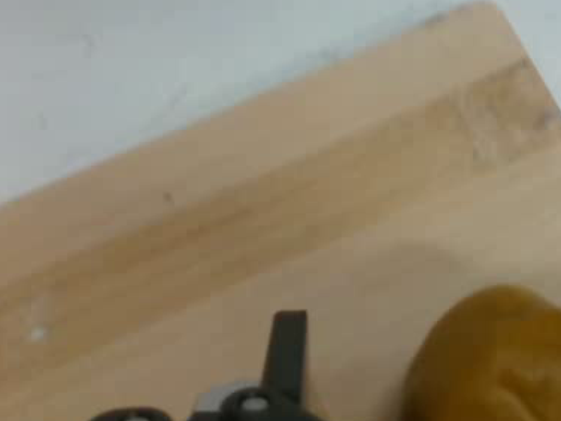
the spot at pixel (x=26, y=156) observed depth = 9.7 in
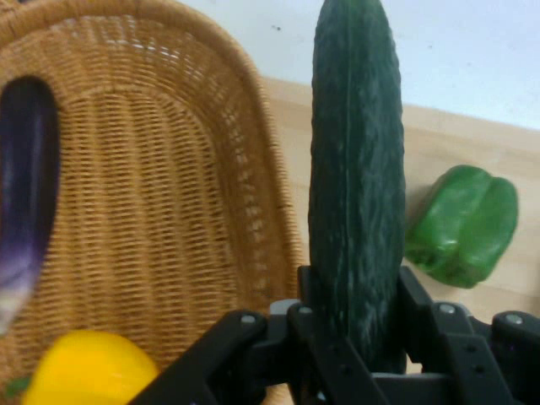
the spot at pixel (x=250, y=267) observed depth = 14.9 in
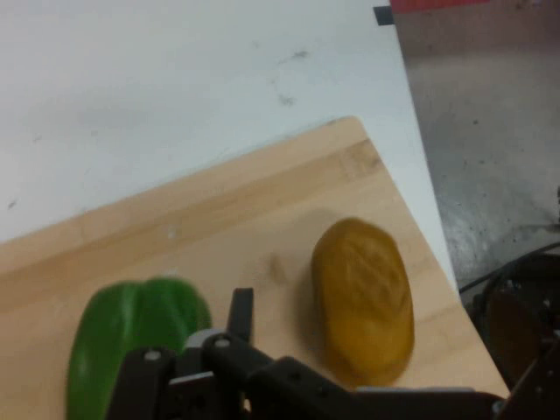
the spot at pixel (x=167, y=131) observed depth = 14.0 in
